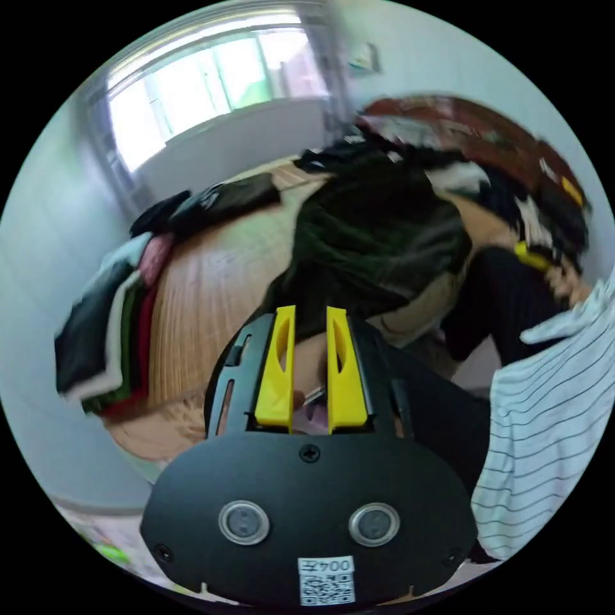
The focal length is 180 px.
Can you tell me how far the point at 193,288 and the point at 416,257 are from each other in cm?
70.8

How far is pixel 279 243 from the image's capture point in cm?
56.9

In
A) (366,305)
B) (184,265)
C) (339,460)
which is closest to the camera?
(339,460)

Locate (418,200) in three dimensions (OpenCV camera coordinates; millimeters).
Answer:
(437, -459, 565)

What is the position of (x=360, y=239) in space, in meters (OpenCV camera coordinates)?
(0.147, -0.217, 0.486)

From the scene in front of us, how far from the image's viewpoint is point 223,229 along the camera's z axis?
2.423 ft

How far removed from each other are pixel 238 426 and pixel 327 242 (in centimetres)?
51.1

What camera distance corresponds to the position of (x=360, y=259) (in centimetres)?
44.4

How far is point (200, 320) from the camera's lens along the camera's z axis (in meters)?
0.474

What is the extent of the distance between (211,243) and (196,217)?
22.6 centimetres

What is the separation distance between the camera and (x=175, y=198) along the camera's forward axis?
29.95 inches

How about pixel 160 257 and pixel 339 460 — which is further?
pixel 160 257

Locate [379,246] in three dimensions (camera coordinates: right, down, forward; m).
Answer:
(0.192, -0.188, 0.460)

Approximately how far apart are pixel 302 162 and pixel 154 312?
1391mm

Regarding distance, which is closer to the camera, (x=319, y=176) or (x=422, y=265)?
(x=422, y=265)

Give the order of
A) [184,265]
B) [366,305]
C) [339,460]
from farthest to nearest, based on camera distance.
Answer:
[184,265] → [366,305] → [339,460]

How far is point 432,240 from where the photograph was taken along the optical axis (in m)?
0.439

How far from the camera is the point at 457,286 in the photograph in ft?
1.306

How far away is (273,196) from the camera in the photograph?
0.741 metres

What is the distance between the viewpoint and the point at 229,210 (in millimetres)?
736

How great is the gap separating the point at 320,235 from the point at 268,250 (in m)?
0.180

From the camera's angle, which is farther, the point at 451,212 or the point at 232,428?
the point at 451,212

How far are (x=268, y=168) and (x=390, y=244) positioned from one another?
1504 mm
